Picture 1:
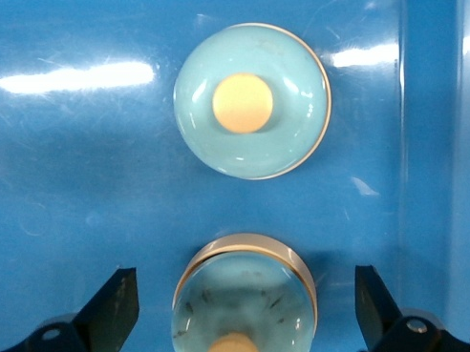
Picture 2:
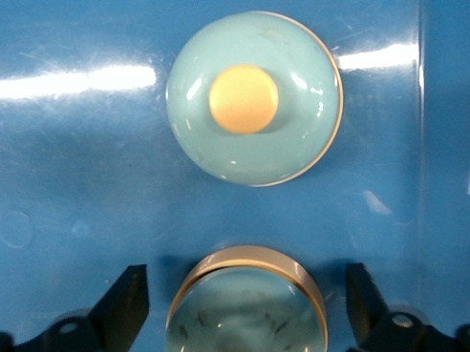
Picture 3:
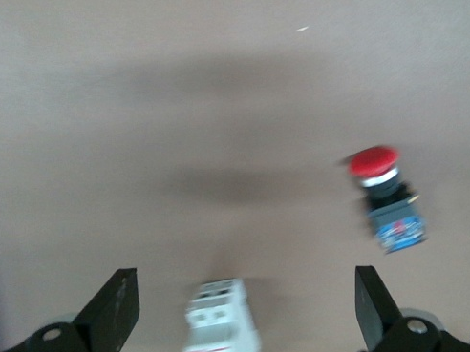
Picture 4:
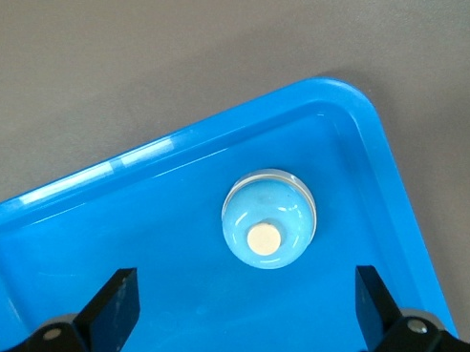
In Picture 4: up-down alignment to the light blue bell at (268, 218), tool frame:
up: 0.5 centimetres
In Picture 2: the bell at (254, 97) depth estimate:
10.4 centimetres
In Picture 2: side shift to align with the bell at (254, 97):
right: 0.6 centimetres
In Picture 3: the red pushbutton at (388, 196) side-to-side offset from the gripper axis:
right: 10.2 centimetres
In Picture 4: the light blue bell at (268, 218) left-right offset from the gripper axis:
right: 1.0 centimetres
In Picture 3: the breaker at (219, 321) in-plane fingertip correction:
left: 3.0 centimetres, down: 10.6 centimetres
